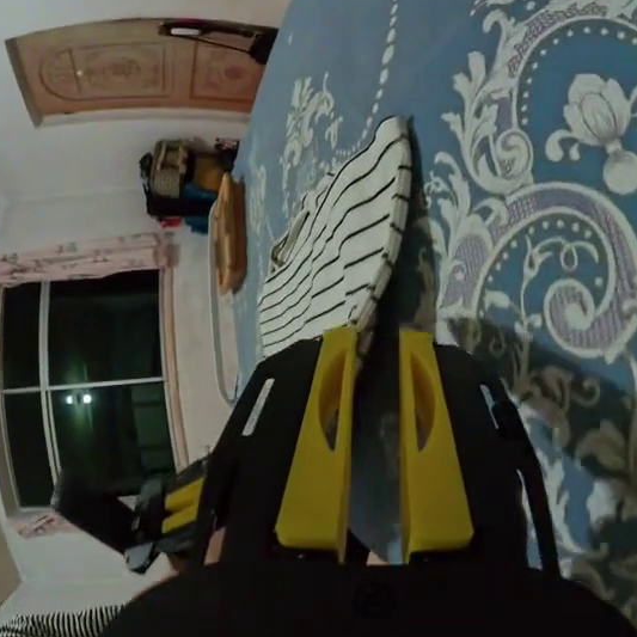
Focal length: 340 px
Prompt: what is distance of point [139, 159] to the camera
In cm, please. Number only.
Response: 427.1

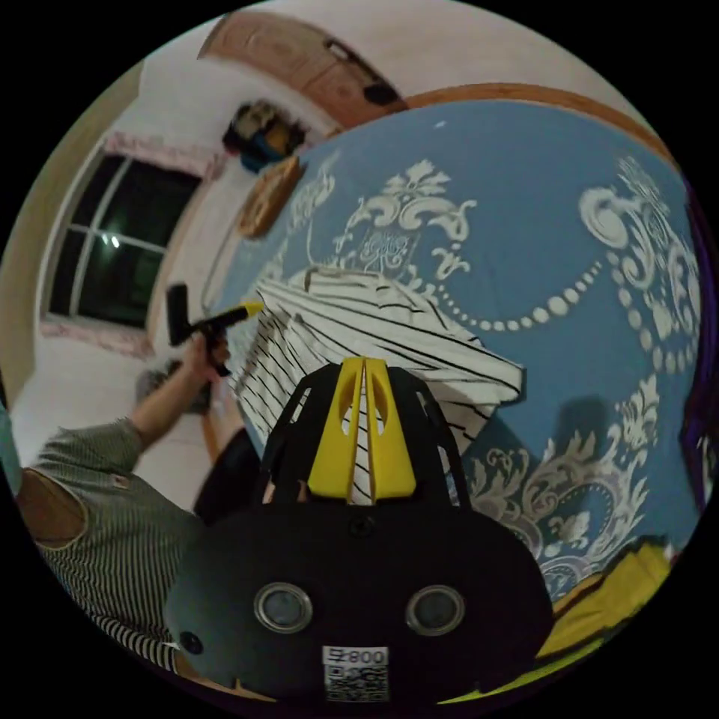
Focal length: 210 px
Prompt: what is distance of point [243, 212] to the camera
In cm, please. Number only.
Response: 113.2

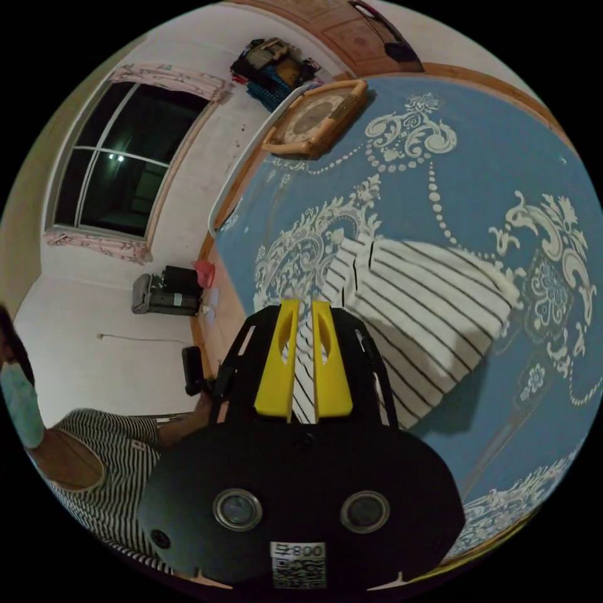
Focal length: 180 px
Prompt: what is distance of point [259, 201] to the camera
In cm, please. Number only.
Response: 84.4

